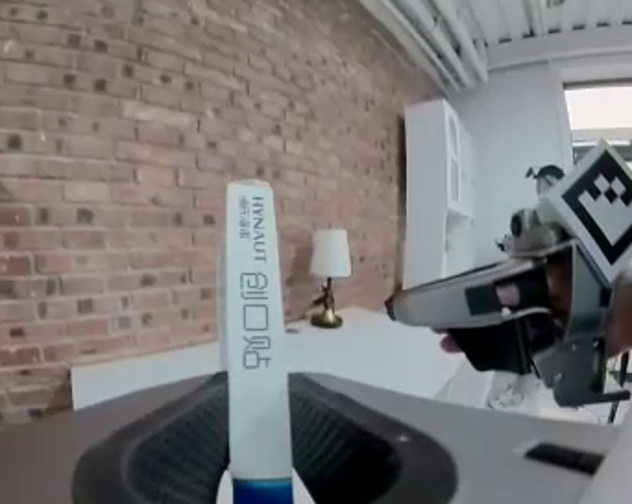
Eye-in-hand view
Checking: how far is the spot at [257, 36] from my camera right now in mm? Roughly 875 millimeters from the viewpoint.
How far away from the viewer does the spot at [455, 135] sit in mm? Around 1702 millimeters.
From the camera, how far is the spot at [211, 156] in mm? About 798 millimeters from the camera.
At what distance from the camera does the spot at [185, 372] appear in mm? Estimated at 655 millimeters.
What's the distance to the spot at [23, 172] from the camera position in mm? Maybe 410 millimeters.
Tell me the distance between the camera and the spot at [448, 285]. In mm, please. Estimated at 187 millimeters.
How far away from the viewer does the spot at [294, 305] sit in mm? Maybe 1147 millimeters.
